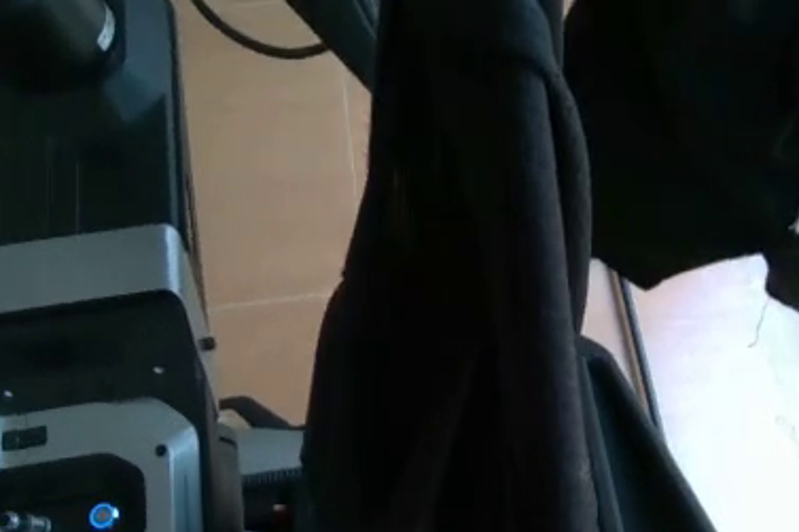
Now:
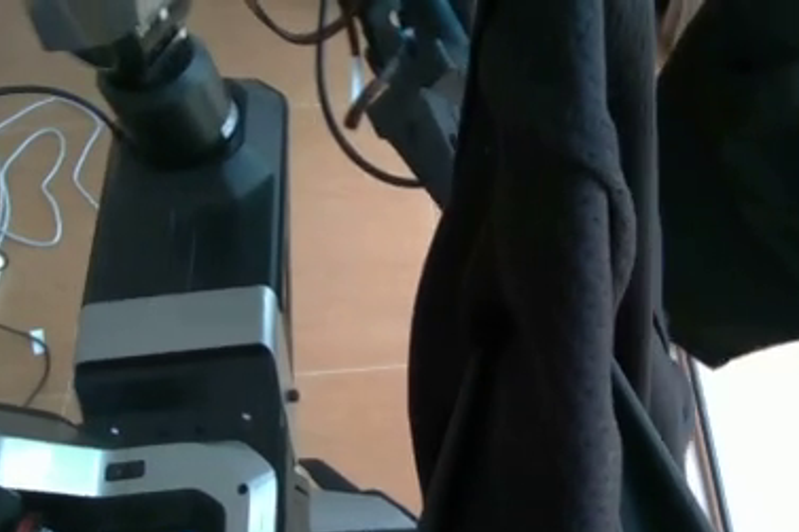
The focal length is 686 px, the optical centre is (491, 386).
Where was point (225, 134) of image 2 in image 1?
[103, 46]
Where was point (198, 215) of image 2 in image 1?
[79, 143]
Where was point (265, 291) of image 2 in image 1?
[167, 230]
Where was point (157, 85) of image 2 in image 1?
out of view
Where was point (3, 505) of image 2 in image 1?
out of view
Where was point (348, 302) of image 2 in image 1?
[265, 227]
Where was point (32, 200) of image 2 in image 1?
out of view
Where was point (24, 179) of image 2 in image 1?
out of view
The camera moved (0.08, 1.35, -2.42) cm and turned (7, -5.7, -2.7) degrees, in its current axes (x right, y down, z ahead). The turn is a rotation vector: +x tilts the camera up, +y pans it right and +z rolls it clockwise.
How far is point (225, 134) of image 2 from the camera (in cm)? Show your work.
In image 1: (103, 46)
Lens distortion: too large to triangulate
Depth by eye ~ 53.2 cm
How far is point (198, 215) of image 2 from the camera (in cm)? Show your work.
In image 1: (79, 143)
Lens distortion: too large to triangulate
Depth by eye ~ 52.2 cm
